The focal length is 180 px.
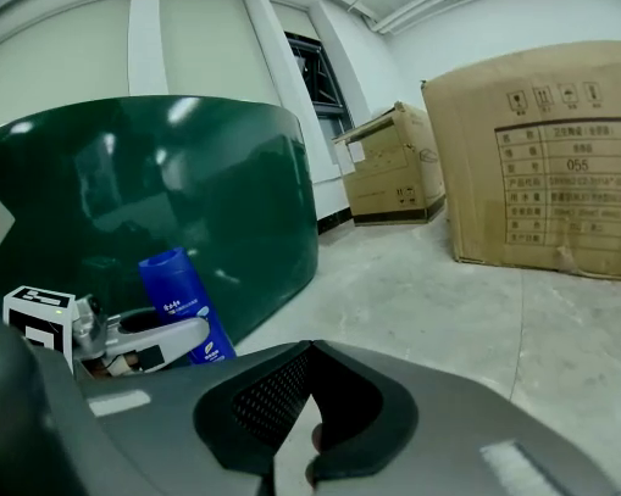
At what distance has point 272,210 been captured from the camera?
415mm

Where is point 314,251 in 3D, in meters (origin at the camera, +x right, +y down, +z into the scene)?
(0.011, 0.011, 0.566)

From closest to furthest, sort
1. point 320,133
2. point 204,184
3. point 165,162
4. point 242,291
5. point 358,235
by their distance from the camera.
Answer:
point 165,162 → point 204,184 → point 242,291 → point 358,235 → point 320,133

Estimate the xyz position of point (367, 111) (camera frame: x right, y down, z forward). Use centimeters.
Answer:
(52.2, -127.4, 145.6)

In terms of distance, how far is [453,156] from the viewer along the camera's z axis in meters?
0.305

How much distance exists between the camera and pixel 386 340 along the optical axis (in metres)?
0.273

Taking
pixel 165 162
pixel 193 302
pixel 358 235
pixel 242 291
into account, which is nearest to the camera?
pixel 193 302

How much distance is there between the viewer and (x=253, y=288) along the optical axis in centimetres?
39.8

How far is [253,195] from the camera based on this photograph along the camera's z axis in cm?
37.3

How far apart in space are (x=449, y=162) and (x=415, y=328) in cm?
34.5

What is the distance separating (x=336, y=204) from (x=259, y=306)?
98.7 centimetres

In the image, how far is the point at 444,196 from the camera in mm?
860

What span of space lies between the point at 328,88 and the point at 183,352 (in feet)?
7.563

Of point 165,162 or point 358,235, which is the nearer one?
point 165,162

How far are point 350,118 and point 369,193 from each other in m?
1.240

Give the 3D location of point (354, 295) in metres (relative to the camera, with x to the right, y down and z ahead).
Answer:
(0.106, 0.115, 0.431)

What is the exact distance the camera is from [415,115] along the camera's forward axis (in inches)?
24.80

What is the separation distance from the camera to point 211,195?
306 millimetres

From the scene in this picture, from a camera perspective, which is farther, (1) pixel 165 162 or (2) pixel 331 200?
(2) pixel 331 200

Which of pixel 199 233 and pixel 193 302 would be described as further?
pixel 199 233

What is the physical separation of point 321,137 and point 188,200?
114.5 centimetres

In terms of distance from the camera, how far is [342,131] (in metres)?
1.745

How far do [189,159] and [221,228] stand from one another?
5.32 inches
